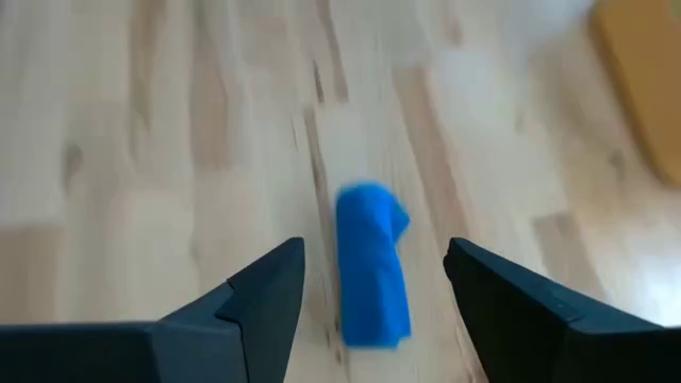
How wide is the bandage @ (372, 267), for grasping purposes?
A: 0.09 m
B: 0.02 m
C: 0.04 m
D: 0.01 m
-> C
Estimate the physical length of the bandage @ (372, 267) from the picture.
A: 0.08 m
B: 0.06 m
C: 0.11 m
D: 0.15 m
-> C
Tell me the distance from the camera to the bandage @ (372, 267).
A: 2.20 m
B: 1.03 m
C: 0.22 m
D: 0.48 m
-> C
